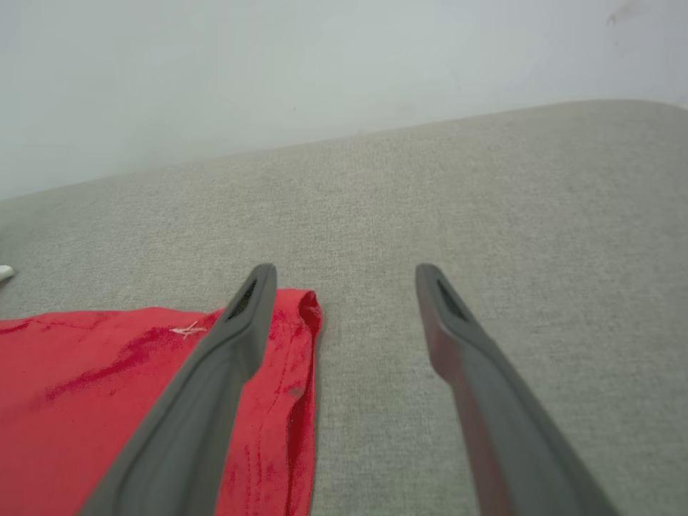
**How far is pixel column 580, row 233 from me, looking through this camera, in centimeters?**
22 cm

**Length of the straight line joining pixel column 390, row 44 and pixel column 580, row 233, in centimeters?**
37 cm

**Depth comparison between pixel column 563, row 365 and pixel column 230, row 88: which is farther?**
pixel column 230, row 88

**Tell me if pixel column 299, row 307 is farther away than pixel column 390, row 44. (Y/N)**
N

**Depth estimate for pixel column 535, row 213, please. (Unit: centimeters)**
24 cm

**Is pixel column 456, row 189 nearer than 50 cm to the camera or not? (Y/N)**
Y

